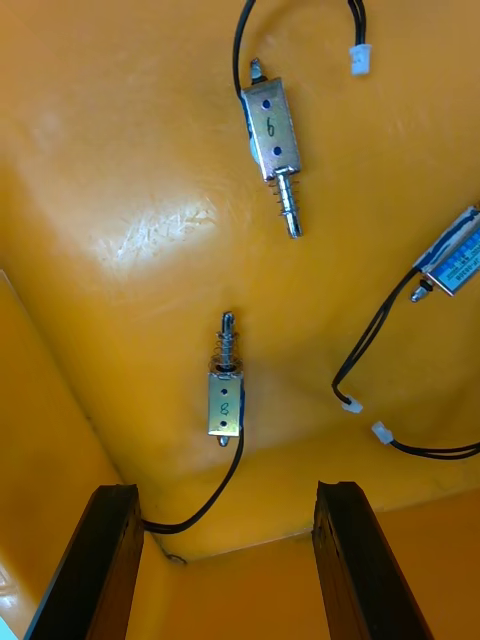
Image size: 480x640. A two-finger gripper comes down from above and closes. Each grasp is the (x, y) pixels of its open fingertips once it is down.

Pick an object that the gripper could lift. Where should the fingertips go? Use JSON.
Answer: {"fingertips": [[185, 366], [272, 370]]}

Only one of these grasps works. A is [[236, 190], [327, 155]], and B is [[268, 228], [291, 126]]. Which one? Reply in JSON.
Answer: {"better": "A", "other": "finger_hits_object"}

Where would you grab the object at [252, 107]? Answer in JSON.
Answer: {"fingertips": [[227, 179], [328, 147]]}

